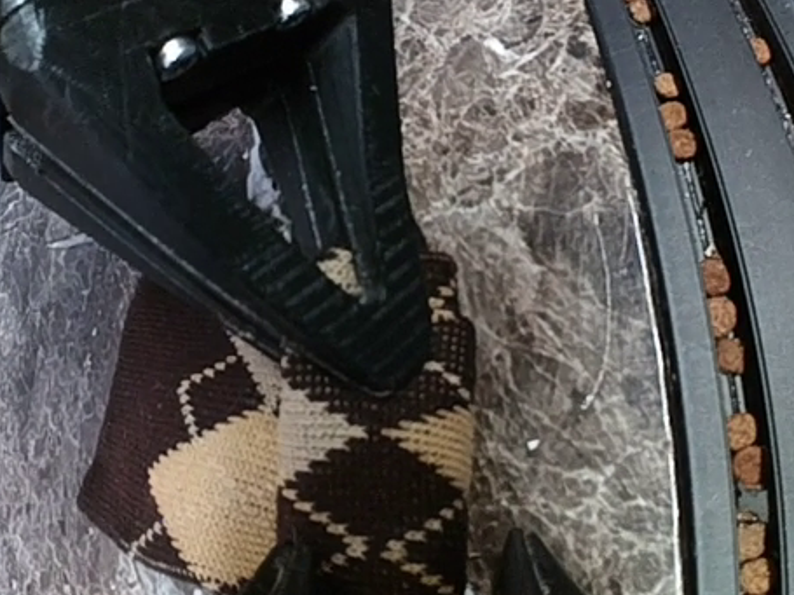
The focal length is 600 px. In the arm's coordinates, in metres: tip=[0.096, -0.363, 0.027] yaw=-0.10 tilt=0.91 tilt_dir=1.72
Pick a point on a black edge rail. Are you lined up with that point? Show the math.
Black edge rail: pixel (698, 400)
Going straight down, the gripper lands at: (408, 558)
Offset right in the picture: about 0.053 m
Offset up in the picture: about 0.024 m
Picture right, in the arm's axes = (cos(yaw), sin(yaw)) = (cos(-0.10), sin(-0.10)) = (0.995, -0.100)
Picture up, in the arm's axes = (-sin(yaw), cos(yaw)) = (0.100, 0.995)
Move = offset right * picture right + offset up * picture up = 0.053 * (0.995, -0.100) + 0.024 * (0.100, 0.995) = (0.055, 0.019) m
Target = tip + move = (0.096, -0.363) + (0.055, 0.019) = (0.151, -0.344) m
Length of the move = sqrt(0.055^2 + 0.019^2) = 0.058 m
Lined up (within 0.02 m)? 0.058 >= 0.02, so no
